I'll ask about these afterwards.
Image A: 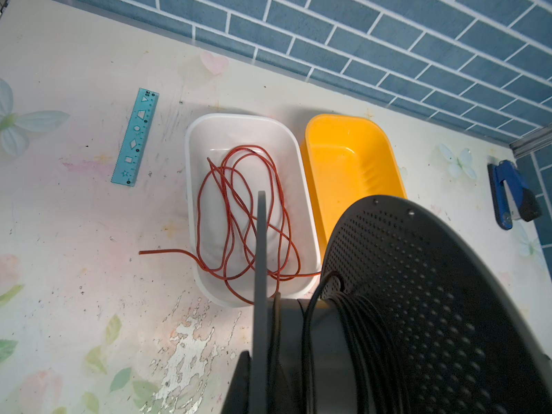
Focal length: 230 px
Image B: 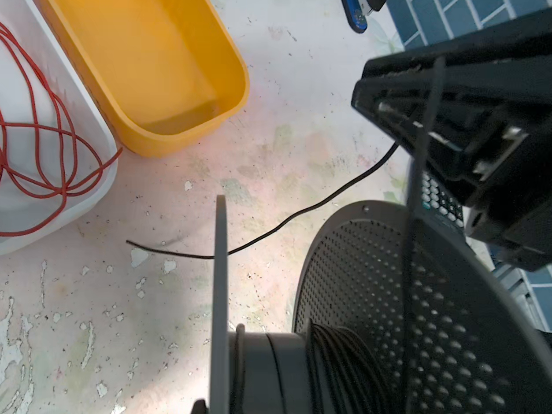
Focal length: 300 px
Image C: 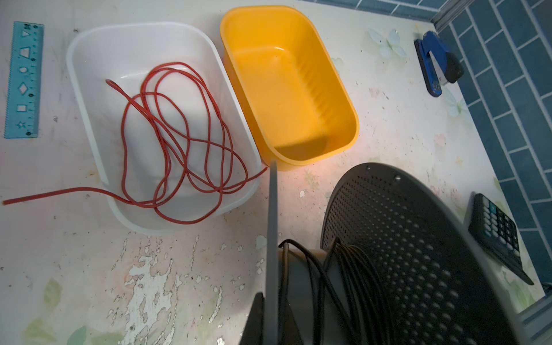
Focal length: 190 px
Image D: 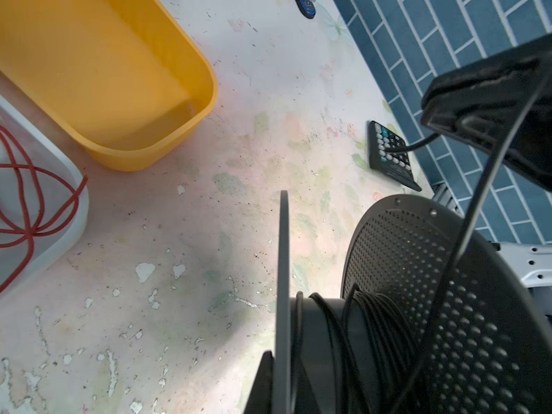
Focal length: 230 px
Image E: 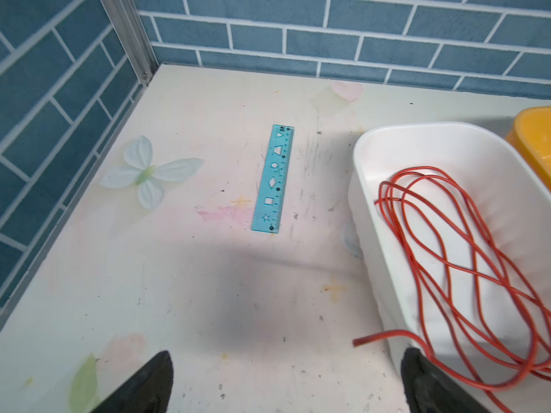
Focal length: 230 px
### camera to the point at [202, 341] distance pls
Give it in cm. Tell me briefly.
Estimated at 19.7 cm.

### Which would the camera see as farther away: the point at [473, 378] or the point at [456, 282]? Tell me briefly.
The point at [456, 282] is the farther one.

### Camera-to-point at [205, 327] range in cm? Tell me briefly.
Around 20.3 cm.

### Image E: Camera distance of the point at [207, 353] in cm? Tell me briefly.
Looks like 19.2 cm.

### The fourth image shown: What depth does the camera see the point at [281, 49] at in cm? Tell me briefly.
About 45.3 cm.

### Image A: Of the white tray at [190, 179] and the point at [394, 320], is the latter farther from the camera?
No.

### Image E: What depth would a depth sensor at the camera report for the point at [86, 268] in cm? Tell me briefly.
It's 23.5 cm away.

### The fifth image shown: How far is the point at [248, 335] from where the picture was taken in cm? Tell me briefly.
Roughly 19.8 cm.

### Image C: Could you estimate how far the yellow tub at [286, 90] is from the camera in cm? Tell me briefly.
The yellow tub at [286, 90] sits about 35.8 cm away.

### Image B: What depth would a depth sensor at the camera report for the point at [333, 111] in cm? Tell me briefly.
Somewhere near 52.7 cm.

